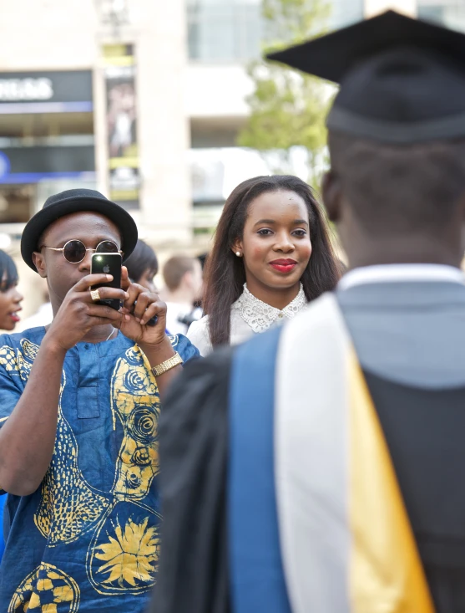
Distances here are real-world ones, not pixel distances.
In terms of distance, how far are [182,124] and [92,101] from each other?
2.92m

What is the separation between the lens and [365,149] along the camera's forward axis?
160cm

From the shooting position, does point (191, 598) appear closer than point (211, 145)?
Yes

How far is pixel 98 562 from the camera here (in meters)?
2.69

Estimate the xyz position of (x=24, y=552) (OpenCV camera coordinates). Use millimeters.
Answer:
(-628, 741, 2705)

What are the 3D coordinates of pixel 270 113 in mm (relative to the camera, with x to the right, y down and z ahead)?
(915, -4694, 21812)

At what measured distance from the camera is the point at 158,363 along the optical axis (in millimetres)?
2830

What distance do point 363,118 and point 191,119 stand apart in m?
29.1

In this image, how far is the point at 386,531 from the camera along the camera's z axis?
1.48 m

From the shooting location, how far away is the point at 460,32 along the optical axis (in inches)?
64.6

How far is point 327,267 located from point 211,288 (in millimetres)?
522

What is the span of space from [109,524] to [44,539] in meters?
0.20

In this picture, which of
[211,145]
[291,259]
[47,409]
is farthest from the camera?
[211,145]

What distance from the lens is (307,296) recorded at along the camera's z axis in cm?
386

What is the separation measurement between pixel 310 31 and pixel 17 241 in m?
9.84

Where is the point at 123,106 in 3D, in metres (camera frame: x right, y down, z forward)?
(-3.34, -6.10, 27.38)

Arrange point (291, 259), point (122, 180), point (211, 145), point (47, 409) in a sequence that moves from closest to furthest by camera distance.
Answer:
point (47, 409) → point (291, 259) → point (122, 180) → point (211, 145)

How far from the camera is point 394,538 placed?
1476 millimetres

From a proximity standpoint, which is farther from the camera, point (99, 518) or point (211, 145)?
point (211, 145)

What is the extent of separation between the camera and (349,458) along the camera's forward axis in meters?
1.52

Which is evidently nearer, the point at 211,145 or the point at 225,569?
the point at 225,569

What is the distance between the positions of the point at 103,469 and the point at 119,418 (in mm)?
170

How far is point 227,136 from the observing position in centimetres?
3164
